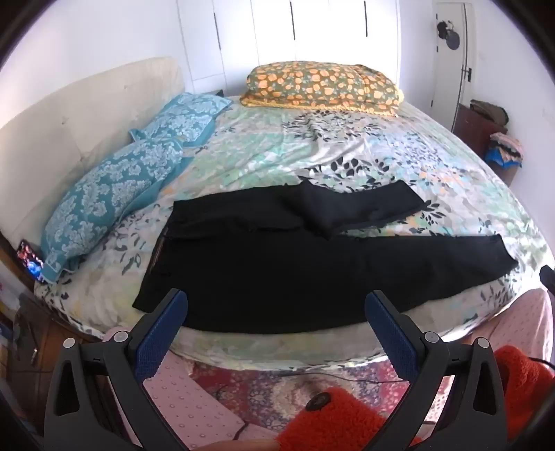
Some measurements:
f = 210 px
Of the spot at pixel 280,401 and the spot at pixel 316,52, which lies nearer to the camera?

The spot at pixel 280,401 is closer to the camera.

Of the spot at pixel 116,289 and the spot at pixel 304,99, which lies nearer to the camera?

The spot at pixel 116,289 is closer to the camera.

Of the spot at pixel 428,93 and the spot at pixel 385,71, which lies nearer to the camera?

The spot at pixel 385,71 is closer to the camera.

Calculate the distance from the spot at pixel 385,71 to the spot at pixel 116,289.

roughly 2.901 meters

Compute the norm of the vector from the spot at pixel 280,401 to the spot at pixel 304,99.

Estimated: 1.443 meters.

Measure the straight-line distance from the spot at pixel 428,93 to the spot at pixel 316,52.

About 1.934 meters.

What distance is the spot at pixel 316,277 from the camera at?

Estimated at 0.381 meters.

